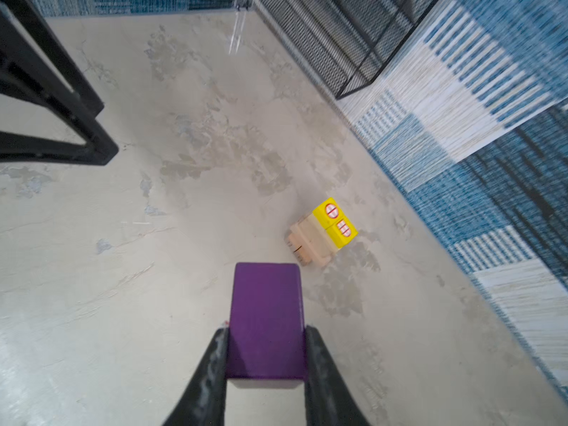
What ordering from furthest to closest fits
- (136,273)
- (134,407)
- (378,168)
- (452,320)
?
1. (378,168)
2. (452,320)
3. (136,273)
4. (134,407)

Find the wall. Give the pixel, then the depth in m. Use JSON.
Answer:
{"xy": [518, 185], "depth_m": 0.455}

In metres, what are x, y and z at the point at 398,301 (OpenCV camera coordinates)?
(0.195, 0.143, 0.436)

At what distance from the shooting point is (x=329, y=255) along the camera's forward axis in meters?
0.365

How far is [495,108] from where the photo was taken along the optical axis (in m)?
0.432

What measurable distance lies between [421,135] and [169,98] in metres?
0.497

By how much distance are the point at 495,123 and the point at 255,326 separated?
21.28 inches

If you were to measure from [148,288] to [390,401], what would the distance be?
36.4 cm

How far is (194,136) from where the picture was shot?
39.2cm

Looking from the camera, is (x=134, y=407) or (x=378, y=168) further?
(x=378, y=168)

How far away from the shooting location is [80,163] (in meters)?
0.121

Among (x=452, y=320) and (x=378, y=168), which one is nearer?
(x=452, y=320)

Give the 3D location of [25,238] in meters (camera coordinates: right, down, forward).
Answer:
(-0.291, 0.026, 0.247)

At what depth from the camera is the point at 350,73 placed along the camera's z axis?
522 millimetres

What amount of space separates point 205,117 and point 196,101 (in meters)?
0.035

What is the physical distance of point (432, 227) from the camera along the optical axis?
23.02 inches

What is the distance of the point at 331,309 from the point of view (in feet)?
1.233

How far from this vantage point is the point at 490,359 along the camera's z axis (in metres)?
0.475
